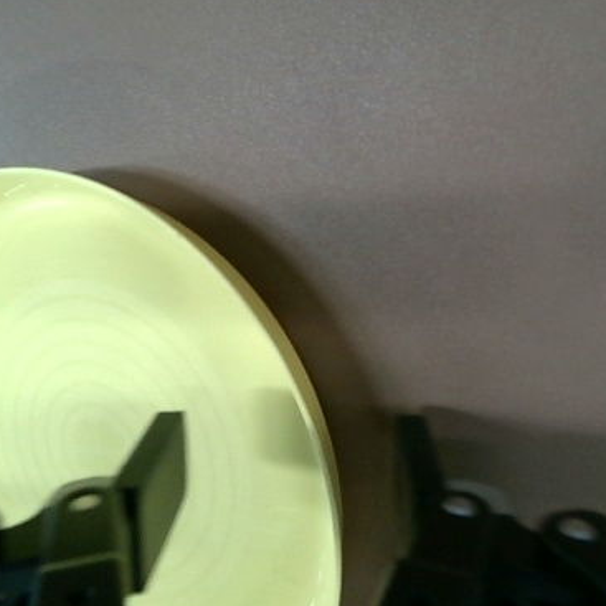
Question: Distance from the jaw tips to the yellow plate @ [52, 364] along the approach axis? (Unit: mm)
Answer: 32 mm

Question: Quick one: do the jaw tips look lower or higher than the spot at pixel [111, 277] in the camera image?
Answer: lower

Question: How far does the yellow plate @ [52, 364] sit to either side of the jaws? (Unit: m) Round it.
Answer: 0.08 m left

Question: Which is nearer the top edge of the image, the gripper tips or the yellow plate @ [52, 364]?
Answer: the yellow plate @ [52, 364]

